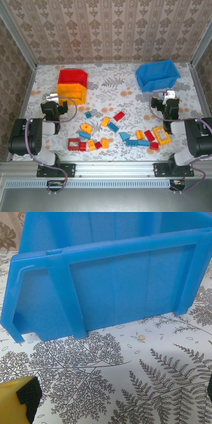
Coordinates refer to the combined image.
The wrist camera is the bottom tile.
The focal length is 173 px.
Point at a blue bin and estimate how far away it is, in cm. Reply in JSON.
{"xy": [113, 278], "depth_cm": 16.8}
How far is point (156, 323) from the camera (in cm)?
23.0
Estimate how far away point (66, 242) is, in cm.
25.8
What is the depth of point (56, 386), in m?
0.174
